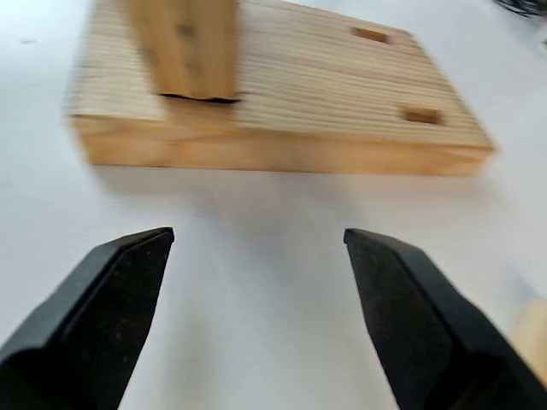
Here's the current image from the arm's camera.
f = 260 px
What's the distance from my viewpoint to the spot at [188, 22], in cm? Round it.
9 cm
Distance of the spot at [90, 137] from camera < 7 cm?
no
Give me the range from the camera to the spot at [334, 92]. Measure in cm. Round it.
15 cm
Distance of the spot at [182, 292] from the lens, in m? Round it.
0.10 m
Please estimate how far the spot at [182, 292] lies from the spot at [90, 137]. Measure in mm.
80 mm
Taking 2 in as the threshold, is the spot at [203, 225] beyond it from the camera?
yes
